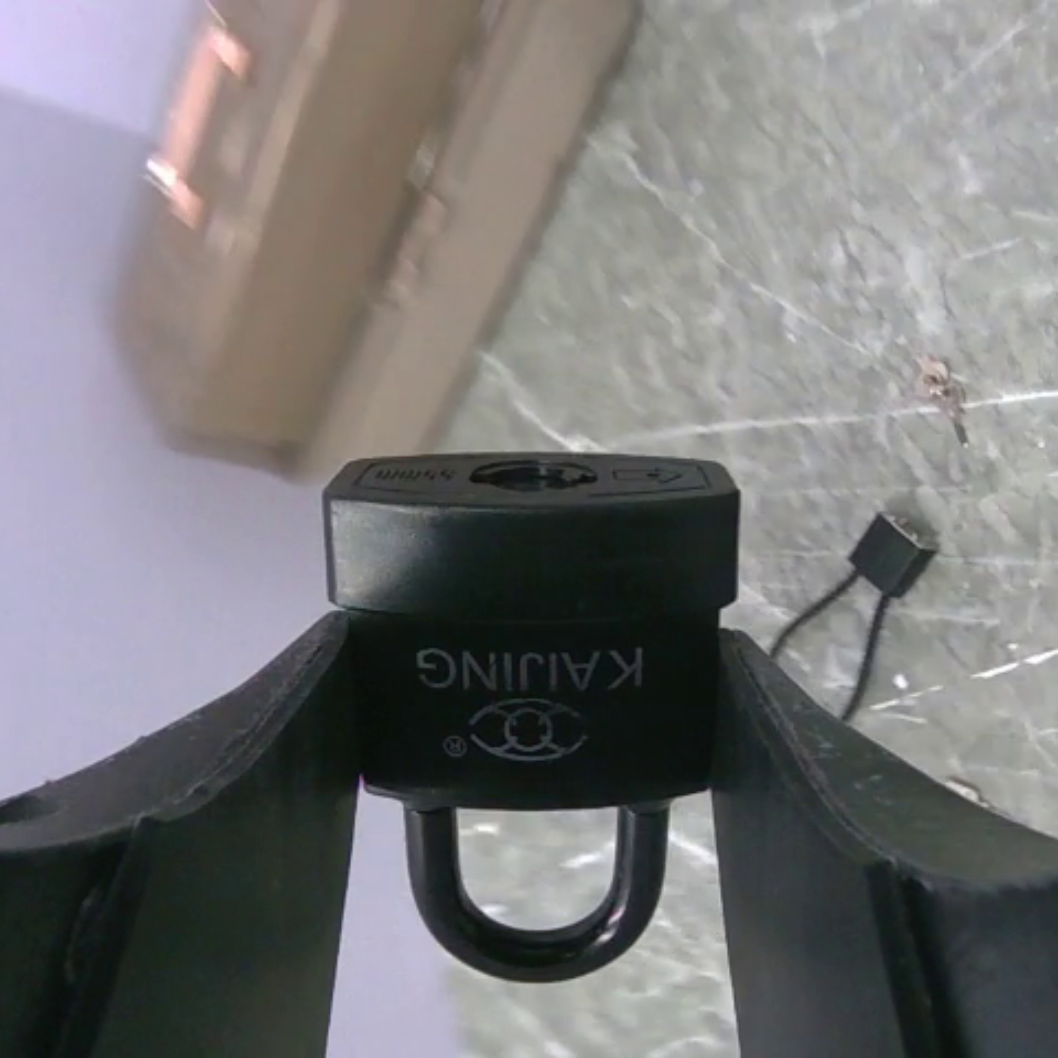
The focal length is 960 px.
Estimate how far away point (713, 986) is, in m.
0.56
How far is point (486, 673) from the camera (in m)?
0.13
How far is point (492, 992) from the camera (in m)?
0.70
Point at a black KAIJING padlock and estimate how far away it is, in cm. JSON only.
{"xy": [532, 571], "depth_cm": 12.4}
